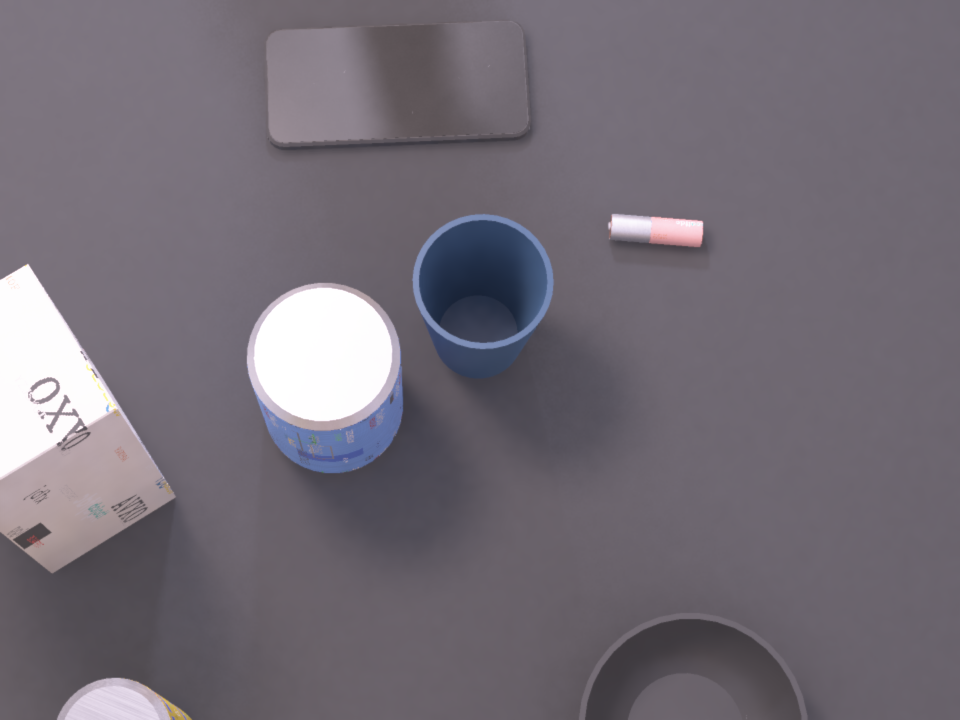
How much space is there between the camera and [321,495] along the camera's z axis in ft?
3.369

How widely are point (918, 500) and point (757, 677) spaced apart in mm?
134

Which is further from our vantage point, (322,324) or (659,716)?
(659,716)

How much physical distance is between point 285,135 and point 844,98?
314 millimetres

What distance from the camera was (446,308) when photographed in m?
1.048

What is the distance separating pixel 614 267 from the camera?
1.064m

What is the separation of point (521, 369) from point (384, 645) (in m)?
0.165

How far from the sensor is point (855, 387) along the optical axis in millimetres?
1050

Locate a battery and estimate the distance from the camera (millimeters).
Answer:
(655, 230), 1055 millimeters

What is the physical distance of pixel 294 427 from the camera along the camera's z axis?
93.2 centimetres

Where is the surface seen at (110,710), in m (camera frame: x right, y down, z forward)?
(-0.164, 0.156, 0.864)

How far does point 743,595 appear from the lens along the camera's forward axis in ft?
3.344

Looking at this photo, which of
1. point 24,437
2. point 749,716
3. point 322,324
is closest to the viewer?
point 24,437

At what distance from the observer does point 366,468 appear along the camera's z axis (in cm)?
103.1

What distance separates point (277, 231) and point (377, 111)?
8.7cm

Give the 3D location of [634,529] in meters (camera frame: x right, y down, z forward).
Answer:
(0.082, 0.090, 1.027)

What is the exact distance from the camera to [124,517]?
0.998 meters

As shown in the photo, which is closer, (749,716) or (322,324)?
(322,324)
